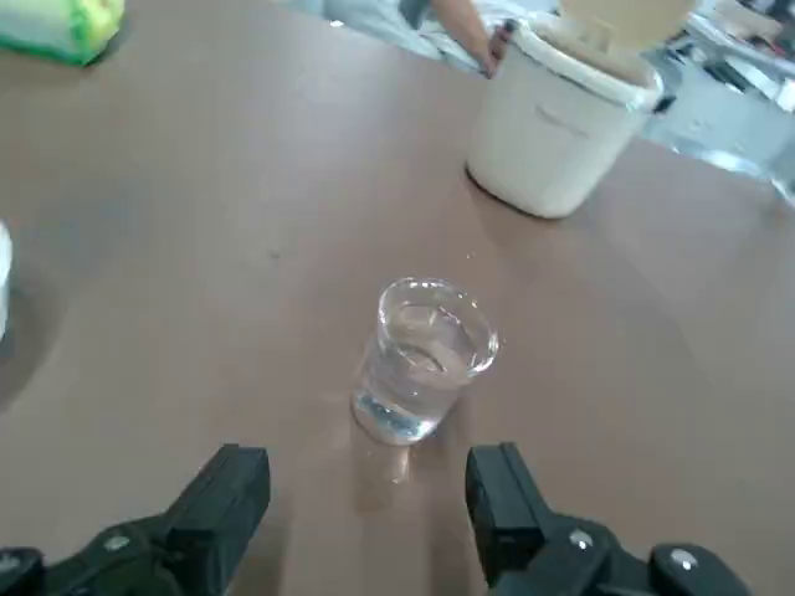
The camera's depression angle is 43 deg.
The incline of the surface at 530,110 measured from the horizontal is 86 deg.
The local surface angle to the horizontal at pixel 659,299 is 0 deg.
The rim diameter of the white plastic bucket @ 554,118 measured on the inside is 5 in.
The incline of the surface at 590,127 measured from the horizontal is 86 deg.
